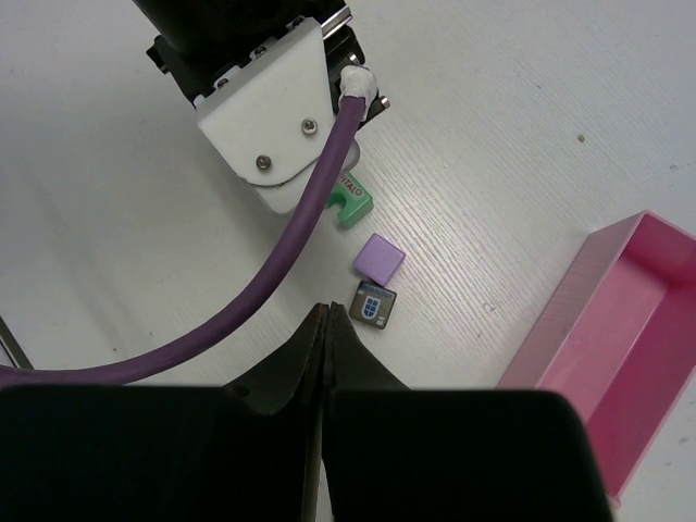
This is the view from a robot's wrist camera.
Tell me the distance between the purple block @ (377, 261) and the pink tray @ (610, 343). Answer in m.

Approximately 0.189 m.

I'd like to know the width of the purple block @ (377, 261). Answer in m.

Approximately 0.030 m.

